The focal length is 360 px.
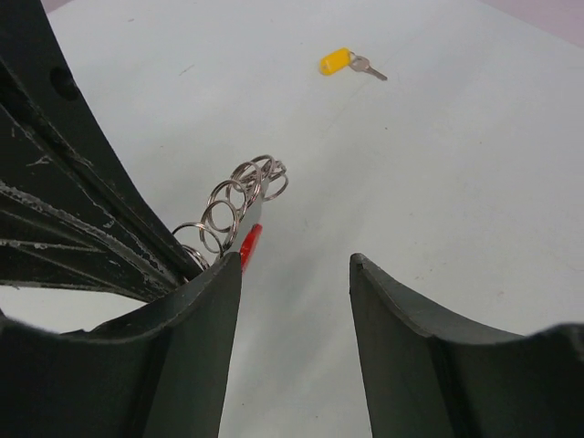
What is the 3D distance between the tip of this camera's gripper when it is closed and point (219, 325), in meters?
0.048

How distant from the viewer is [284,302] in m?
0.325

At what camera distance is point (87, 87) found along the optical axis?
446 millimetres

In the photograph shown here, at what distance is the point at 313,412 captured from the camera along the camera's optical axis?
28.5 cm

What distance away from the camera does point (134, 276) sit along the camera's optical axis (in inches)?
4.95

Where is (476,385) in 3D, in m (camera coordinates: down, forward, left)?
(0.023, 0.050, -0.026)

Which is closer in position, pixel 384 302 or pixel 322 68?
pixel 384 302

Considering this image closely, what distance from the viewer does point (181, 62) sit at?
18.28 inches

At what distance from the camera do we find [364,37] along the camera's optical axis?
19.04 inches

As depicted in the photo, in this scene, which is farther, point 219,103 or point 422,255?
point 219,103

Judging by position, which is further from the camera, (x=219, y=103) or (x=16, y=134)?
(x=219, y=103)

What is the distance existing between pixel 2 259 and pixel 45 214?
0.101 ft

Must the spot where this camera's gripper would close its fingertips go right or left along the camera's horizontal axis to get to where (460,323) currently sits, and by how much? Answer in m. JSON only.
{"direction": "right", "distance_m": 0.037}

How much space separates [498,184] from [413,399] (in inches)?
14.74

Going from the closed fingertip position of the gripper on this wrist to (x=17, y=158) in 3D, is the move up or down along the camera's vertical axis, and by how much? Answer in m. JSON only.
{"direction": "up", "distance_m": 0.033}

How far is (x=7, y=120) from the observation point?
8.9 cm

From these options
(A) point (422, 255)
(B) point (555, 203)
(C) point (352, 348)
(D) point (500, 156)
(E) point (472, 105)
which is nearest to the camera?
(C) point (352, 348)

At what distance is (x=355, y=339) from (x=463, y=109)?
30.5cm

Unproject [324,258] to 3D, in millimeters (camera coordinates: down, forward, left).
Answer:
(36, 344, -27)

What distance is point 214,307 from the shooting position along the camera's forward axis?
0.339ft

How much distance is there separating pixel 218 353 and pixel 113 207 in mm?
57

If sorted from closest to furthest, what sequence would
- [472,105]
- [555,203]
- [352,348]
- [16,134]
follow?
[16,134]
[352,348]
[555,203]
[472,105]

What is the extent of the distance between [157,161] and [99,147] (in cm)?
30.2

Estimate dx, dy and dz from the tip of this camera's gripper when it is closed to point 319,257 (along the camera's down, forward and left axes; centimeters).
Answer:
(1.8, 19.5, -2.4)

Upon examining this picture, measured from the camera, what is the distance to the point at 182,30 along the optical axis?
0.493 m

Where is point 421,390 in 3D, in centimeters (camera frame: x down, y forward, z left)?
(3.0, 6.4, -2.3)

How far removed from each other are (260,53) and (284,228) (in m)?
0.259
